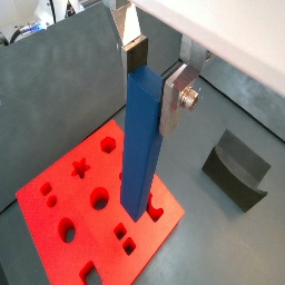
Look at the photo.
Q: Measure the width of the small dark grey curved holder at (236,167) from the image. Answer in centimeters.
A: 15.1 cm
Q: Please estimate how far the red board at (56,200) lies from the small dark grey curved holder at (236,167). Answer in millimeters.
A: 427 mm
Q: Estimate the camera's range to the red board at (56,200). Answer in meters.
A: 0.344 m
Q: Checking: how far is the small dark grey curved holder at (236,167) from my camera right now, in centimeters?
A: 44.3 cm
